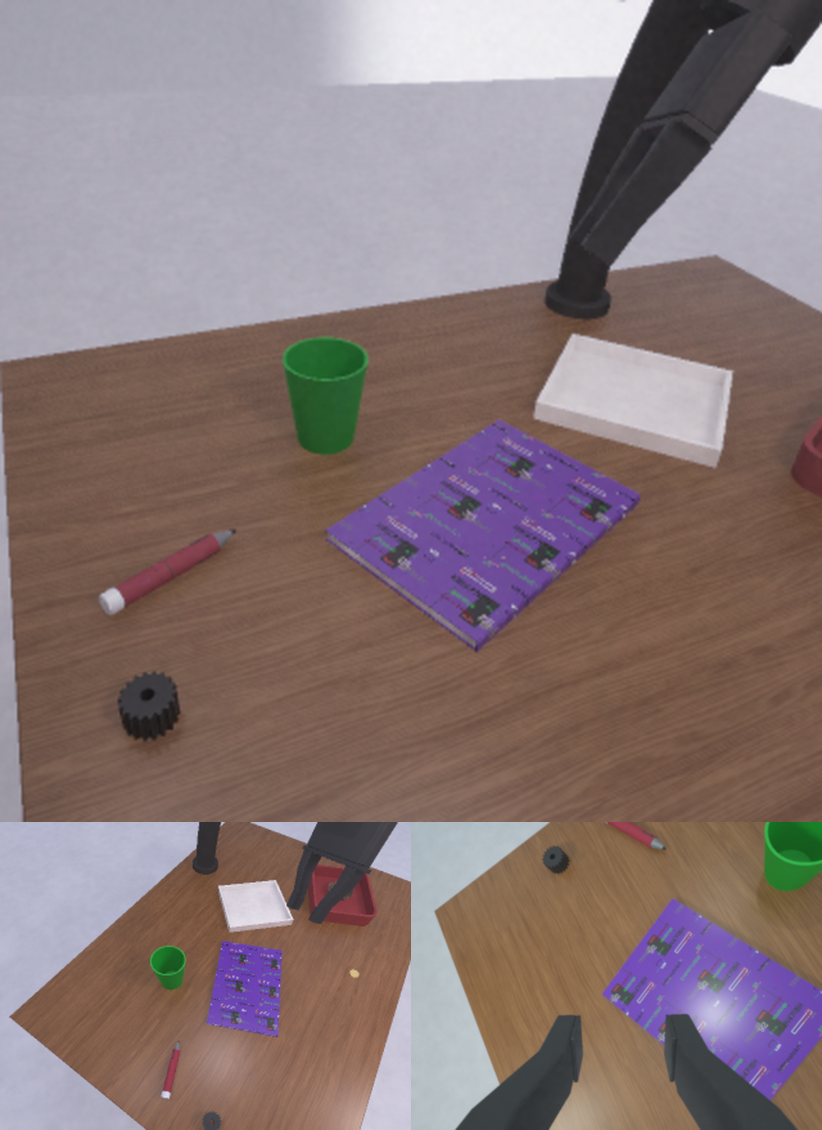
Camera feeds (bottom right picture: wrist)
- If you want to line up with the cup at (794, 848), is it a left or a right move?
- Right
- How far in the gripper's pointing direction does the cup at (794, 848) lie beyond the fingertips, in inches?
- Approx. 11.9 inches
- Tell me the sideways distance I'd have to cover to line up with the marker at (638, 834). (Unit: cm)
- 2.4 centimetres to the right
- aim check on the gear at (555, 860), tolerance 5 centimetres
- No
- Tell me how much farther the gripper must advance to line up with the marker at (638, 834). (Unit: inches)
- Approx. 14.5 inches
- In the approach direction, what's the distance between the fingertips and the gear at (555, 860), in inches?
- Approx. 15.2 inches
